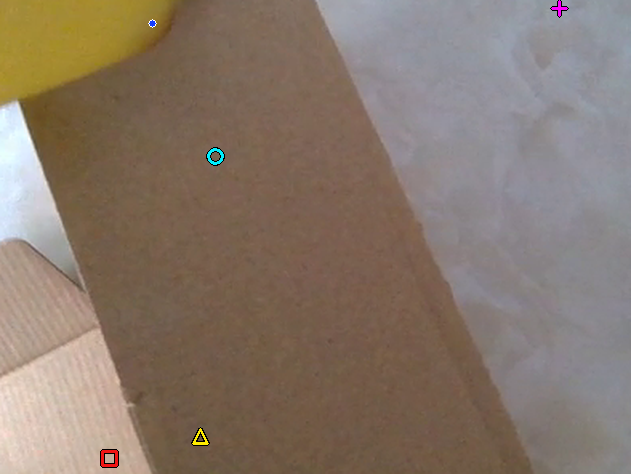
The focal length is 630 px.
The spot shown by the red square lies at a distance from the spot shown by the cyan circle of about 0.212 m.
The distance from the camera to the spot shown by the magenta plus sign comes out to 0.208 m.
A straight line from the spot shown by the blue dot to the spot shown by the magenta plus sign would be 0.176 m long.
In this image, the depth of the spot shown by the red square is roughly 0.248 m.
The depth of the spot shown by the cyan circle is 0.074 m.
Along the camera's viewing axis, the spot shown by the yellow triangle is 0.067 m out.
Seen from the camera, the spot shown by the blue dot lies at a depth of 0.072 m.
